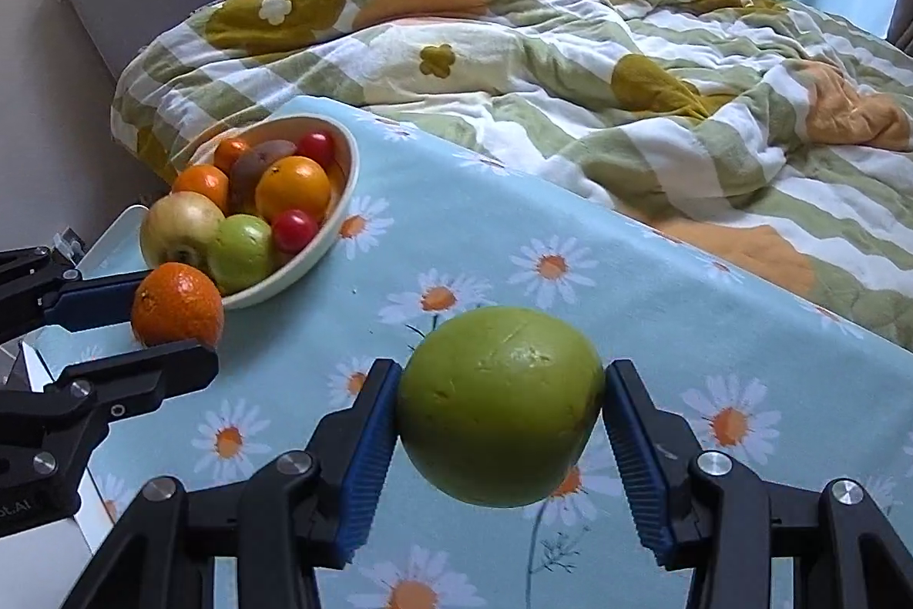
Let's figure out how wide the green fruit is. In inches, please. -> 1.8
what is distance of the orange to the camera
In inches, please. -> 4.9
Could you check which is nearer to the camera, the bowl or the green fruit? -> green fruit
